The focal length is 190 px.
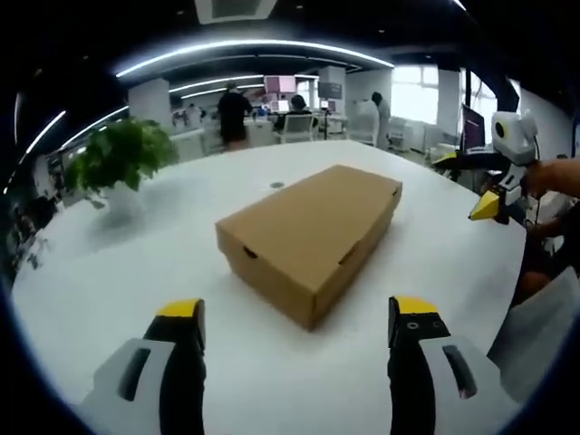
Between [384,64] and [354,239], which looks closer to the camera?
[354,239]

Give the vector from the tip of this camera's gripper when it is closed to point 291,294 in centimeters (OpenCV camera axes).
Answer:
(-0.3, 2.3, 4.5)

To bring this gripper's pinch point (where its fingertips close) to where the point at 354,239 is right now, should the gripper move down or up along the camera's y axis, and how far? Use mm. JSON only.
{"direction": "up", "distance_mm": 25}

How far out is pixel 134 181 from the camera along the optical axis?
32.7cm

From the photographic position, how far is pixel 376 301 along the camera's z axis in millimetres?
222

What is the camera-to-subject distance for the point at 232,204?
18.04 inches

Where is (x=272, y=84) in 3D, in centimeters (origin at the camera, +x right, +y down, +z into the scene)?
(-43.6, -229.8, 277.1)

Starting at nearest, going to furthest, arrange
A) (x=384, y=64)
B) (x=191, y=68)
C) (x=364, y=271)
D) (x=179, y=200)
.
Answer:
(x=364, y=271) < (x=179, y=200) < (x=191, y=68) < (x=384, y=64)

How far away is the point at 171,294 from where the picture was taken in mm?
228

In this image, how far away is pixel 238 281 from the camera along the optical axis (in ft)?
0.852

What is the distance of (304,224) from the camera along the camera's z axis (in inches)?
8.72

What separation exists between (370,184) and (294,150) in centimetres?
65.8

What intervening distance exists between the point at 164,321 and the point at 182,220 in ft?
1.302

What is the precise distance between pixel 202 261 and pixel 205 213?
0.170 m

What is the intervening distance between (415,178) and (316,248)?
2.003 ft

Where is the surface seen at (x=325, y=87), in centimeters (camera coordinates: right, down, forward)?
(57.3, -257.7, 319.4)

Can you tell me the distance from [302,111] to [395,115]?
3647 mm

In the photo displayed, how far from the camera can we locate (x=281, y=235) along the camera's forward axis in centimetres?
20.6

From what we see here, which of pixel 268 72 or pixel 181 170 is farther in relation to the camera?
pixel 268 72

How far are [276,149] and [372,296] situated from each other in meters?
0.868

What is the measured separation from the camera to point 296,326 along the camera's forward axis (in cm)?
20.0

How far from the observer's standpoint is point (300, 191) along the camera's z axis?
29.4cm

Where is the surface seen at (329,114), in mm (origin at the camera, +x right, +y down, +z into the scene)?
(667, -2099, 3545)

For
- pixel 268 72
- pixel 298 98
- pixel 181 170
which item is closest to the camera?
pixel 181 170

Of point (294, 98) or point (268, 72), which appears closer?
point (294, 98)

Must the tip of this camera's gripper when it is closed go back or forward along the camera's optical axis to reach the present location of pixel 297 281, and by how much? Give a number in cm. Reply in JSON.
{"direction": "forward", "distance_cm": 3.0}

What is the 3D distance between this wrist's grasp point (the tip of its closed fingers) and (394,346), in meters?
0.076
